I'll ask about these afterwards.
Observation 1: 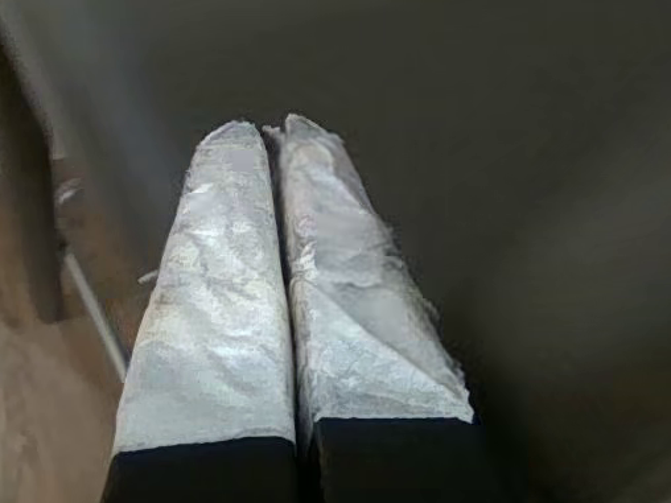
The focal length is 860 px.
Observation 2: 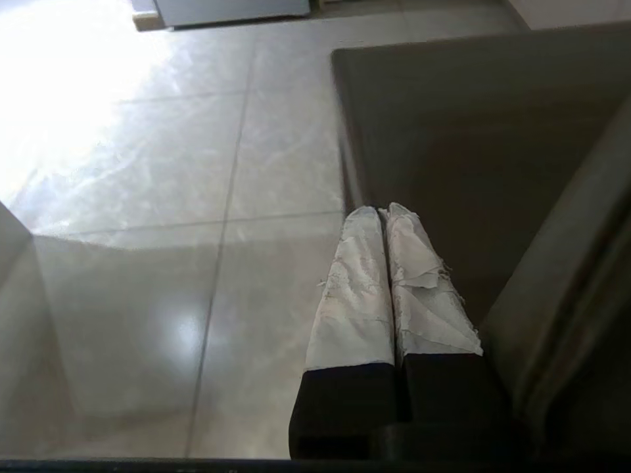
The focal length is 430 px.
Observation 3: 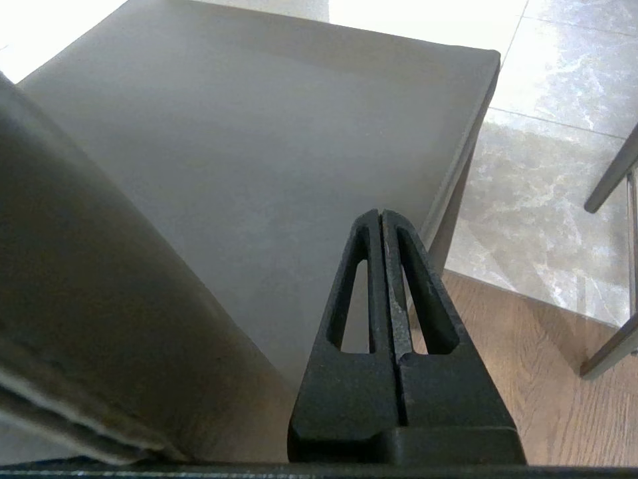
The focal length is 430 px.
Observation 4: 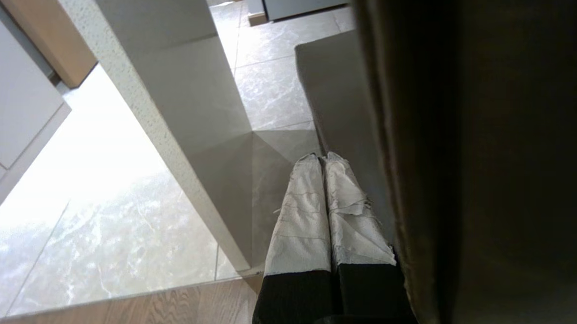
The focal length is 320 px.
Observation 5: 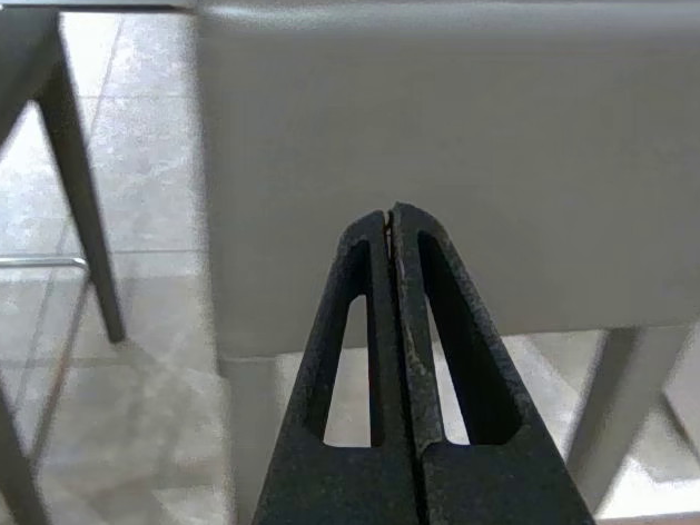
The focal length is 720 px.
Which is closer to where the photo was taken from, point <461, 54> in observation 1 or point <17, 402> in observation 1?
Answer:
point <461, 54> in observation 1
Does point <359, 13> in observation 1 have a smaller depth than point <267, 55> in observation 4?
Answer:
yes
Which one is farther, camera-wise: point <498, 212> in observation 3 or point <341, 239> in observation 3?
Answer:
point <498, 212> in observation 3
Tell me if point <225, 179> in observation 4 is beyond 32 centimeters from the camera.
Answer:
yes
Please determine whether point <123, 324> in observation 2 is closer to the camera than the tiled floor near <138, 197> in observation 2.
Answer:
yes
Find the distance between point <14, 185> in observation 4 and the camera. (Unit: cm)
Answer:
133 centimeters
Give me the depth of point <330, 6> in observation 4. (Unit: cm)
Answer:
170 centimeters
